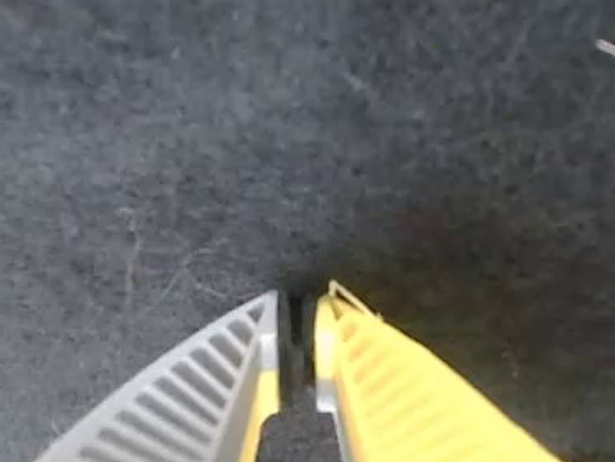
(1) From the camera, how far is the point at <451, 112>? Give it in millimeters. No need to be exact. Say it as you would aloud.
Solution: Seventy-nine millimetres
(2) How far apart, point to point, are the point at <314, 60> and the point at <559, 35>? Give it in millimeters. No need to be exact. Say it as you would aloud.
Solution: Twenty-five millimetres
(3) Please tell me the depth of the point at <411, 153> as seen from the camera. Give it in millimeters. No need to be exact. Say it as you would aloud.
Solution: Eighty-four millimetres
(4) Would you say the point at <137, 4> sits under 50 millimetres away from the camera?
Solution: No
(5) How far is the point at <504, 201> from where the picture was taken? Give it in millimeters. No need to be exact. Say it as you would aloud.
Solution: Eighty-six millimetres
